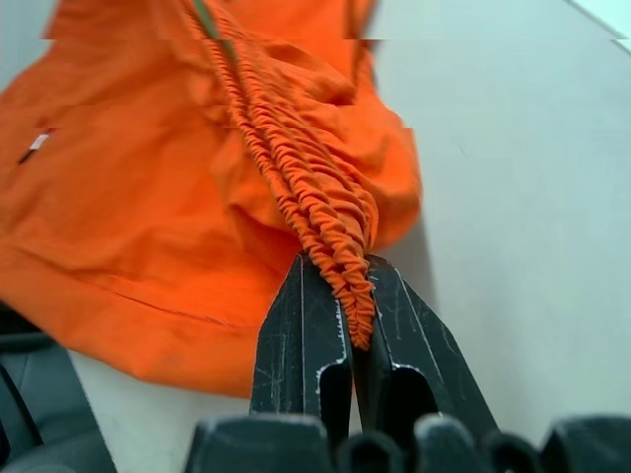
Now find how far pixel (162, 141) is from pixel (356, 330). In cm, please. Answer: 19.5cm
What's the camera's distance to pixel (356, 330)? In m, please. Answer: 0.065m
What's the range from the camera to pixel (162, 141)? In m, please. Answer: 0.221m
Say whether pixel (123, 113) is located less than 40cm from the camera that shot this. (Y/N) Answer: Y
